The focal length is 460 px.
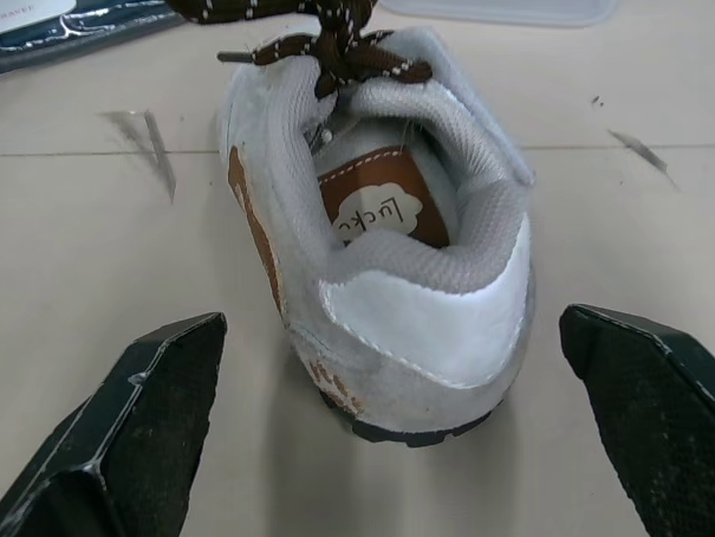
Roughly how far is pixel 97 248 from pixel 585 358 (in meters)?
0.158

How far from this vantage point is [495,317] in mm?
92

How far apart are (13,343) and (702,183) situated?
24.5 centimetres

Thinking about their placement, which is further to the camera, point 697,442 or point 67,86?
point 67,86

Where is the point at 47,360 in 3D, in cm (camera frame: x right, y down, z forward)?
(-9.3, 2.8, 13.8)

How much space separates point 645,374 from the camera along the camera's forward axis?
0.073m

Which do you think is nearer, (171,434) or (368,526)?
(171,434)

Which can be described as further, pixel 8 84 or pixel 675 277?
pixel 8 84

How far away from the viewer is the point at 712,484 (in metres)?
0.060

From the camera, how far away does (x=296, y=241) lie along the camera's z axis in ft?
0.298

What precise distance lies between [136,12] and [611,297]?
0.254m

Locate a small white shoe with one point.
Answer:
(382, 225)

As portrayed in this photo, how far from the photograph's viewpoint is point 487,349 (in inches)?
3.69

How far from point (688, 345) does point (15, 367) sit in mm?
167

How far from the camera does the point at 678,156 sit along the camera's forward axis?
18.3 centimetres

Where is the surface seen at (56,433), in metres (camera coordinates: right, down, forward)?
(-0.040, 0.022, 0.060)

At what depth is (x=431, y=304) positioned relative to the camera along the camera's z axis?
0.083 meters

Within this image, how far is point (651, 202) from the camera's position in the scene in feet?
0.555
